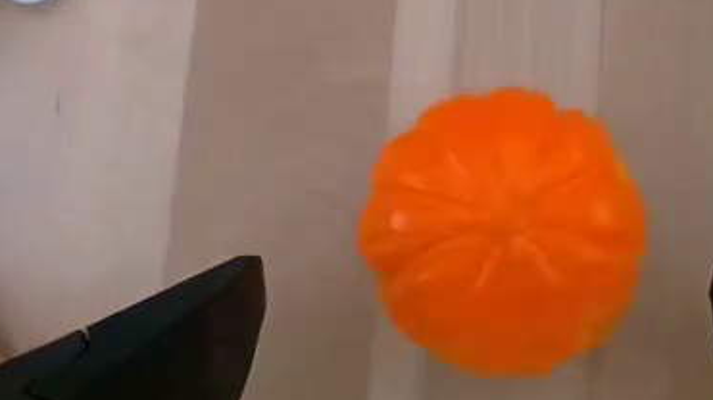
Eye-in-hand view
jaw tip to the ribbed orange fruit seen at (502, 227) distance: 18 mm
